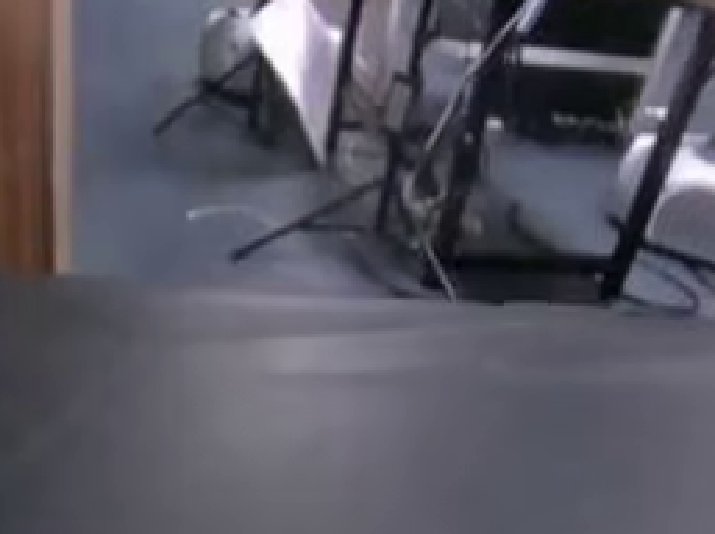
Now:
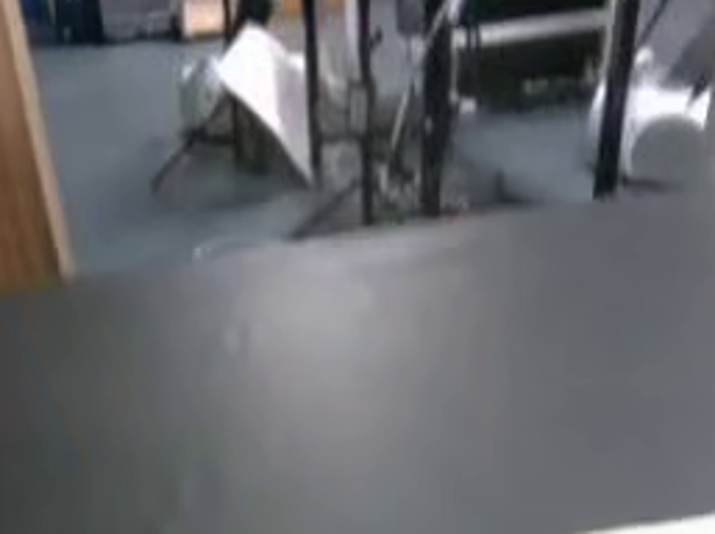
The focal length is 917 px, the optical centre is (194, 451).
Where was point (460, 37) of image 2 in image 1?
[511, 51]
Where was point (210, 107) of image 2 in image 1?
[232, 60]
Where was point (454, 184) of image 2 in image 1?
[474, 207]
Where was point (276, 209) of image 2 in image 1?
[283, 189]
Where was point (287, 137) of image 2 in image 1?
[307, 113]
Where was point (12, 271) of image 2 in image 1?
out of view
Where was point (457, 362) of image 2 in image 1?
out of view
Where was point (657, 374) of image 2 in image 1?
out of view
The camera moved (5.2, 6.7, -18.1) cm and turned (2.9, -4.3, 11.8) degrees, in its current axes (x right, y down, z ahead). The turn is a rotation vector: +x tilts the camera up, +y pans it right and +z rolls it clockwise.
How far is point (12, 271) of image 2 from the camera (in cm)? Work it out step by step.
In image 1: out of view, so can't triangulate
Depth ≈ 116.1 cm
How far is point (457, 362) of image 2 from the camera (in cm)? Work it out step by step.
In image 1: out of view, so can't triangulate
Depth ≈ 47.6 cm
